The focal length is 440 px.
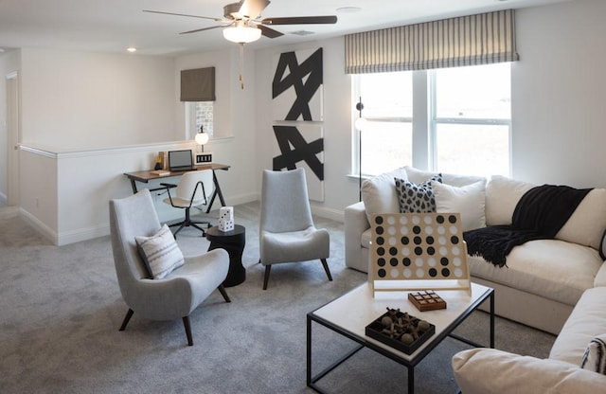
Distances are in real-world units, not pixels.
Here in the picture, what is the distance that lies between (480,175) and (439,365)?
2.56 meters

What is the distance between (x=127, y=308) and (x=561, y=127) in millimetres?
3952

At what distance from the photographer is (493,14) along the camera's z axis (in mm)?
4047

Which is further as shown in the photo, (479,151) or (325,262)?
(479,151)

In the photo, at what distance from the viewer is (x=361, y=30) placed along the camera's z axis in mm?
5090

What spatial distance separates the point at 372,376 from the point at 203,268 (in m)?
1.36

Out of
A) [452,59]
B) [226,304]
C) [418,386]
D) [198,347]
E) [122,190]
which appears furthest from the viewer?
[122,190]

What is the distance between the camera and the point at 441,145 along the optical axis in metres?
4.80

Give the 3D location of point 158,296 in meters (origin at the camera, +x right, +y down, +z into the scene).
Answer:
(-0.90, 0.62, 2.72)

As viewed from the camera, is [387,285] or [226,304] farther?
[226,304]

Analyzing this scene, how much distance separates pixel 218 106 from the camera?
6.78 meters

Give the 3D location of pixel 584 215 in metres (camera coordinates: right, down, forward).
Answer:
(2.13, 0.14, 3.30)

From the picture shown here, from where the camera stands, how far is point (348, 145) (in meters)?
5.59

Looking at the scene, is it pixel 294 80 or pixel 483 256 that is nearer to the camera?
pixel 483 256

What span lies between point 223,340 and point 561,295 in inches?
85.3

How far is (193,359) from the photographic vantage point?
2623mm

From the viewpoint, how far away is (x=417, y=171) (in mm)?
4383

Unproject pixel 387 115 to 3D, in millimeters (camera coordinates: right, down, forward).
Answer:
(1024, -989, 5266)

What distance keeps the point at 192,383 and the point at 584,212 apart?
119 inches

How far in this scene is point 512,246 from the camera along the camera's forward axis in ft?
10.3

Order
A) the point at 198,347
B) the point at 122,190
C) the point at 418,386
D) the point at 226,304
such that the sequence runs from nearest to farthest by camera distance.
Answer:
1. the point at 418,386
2. the point at 198,347
3. the point at 226,304
4. the point at 122,190

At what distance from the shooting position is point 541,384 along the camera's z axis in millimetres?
1197

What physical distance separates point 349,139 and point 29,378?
4.17m
